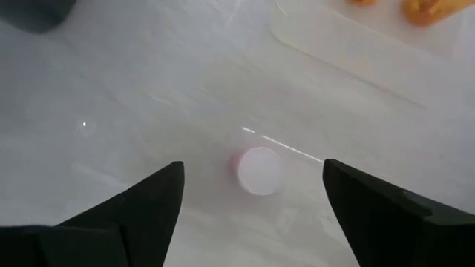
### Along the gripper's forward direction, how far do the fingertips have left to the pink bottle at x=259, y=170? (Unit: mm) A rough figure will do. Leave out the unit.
24

